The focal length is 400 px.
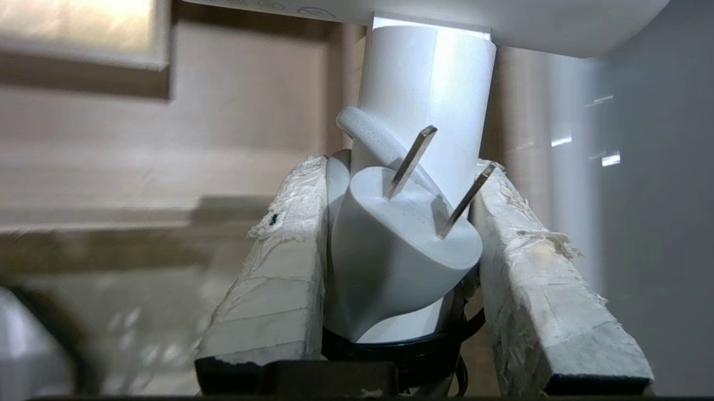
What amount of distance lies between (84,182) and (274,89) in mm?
312

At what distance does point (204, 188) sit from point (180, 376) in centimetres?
44.0

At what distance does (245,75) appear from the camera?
26.00 inches

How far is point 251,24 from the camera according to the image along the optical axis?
66.7 cm

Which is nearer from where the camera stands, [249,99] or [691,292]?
[249,99]

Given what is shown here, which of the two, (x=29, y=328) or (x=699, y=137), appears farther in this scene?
(x=699, y=137)

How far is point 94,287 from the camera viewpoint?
0.774 meters

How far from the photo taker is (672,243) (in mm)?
907

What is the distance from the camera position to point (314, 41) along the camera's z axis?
708 mm

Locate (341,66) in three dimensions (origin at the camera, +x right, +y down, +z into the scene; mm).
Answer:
(-25, -210, 627)

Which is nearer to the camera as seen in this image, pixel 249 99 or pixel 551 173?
pixel 551 173

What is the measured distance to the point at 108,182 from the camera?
57.7 centimetres

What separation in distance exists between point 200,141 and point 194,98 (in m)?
0.068

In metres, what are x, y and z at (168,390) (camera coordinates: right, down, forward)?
(-0.375, 0.379, 0.811)

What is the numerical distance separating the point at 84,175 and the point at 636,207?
3.713 ft

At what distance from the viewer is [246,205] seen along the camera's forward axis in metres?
0.655

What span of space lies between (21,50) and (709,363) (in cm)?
133.9

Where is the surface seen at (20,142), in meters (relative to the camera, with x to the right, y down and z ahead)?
(-0.447, -0.077, 0.538)

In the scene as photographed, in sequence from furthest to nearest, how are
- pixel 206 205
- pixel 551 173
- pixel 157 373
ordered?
pixel 157 373
pixel 206 205
pixel 551 173

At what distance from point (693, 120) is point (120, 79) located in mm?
1094

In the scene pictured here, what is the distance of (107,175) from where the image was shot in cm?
57.7

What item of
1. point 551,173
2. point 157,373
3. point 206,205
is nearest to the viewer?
point 551,173

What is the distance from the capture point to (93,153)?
0.571 meters
